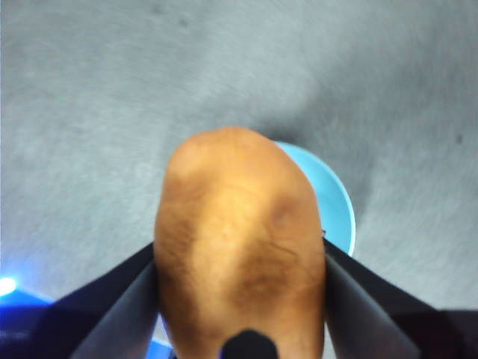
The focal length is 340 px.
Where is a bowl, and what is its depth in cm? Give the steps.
Pixel: (337, 203)
Endpoints: (301, 148), (353, 247)
Apparent span = sqrt((353 - 301)**2 + (247 - 148)**2) = 112 px
Physical span ~ 7.5 cm
Depth = focal length * physical span / apparent span = 340 * 7.5 / 112 = 22.8 cm
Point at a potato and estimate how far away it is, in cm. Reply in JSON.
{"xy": [239, 246], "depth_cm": 8.7}
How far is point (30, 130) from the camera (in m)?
0.283
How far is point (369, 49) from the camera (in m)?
0.279
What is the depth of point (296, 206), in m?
0.095
